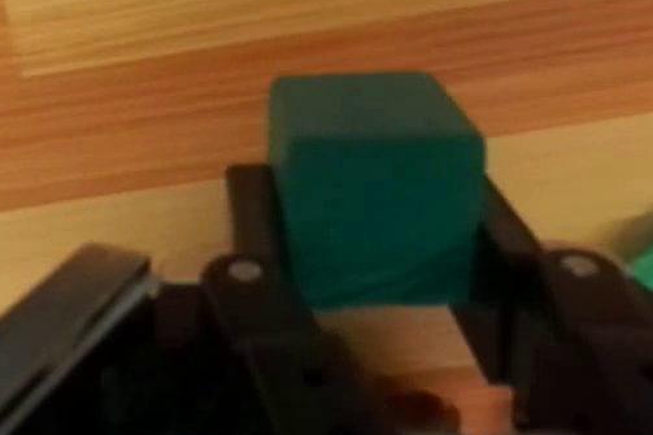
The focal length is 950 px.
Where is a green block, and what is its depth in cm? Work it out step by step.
Pixel: (373, 138)
Edges: (279, 194), (484, 186)
Size in the image = sqrt((484 - 279)^2 + (194 - 186)^2) = 205 px
Actual size: about 3.1 cm
Distance from the camera = focal length * actual size / size in the image = 950 * 3.1 / 205 = 14.4 cm
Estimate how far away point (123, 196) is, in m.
0.220
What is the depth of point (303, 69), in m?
0.209
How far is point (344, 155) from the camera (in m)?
0.143
